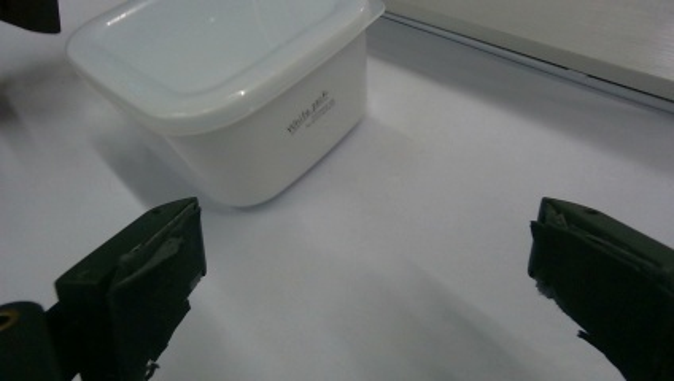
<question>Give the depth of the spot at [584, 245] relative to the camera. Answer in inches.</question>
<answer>2.8 inches.</answer>
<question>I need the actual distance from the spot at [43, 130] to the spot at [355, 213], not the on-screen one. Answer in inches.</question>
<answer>8.7 inches.</answer>
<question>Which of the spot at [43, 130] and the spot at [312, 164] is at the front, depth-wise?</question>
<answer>The spot at [312, 164].</answer>
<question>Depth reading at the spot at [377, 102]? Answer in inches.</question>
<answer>8.2 inches.</answer>
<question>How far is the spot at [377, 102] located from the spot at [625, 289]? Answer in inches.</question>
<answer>6.5 inches.</answer>
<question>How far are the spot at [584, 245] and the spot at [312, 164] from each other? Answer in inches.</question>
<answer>5.0 inches.</answer>
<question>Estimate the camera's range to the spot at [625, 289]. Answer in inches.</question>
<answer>2.6 inches.</answer>
